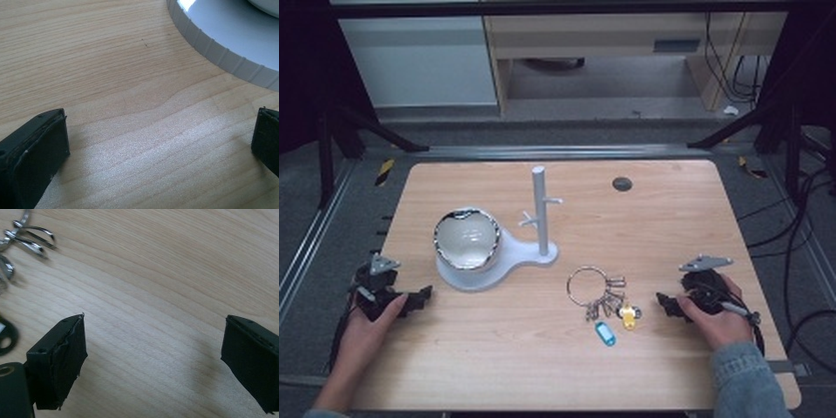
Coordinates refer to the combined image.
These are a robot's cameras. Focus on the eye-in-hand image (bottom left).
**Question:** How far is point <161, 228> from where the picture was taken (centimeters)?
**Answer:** approx. 15.0 centimeters

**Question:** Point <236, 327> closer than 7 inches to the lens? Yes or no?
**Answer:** yes

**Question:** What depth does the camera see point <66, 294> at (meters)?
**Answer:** approx. 0.124 meters

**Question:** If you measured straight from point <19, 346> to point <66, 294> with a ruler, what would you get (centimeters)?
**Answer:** approx. 4.1 centimeters

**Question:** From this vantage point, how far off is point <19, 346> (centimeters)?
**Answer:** approx. 11.0 centimeters

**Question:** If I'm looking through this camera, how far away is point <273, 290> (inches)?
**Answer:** approx. 5.2 inches

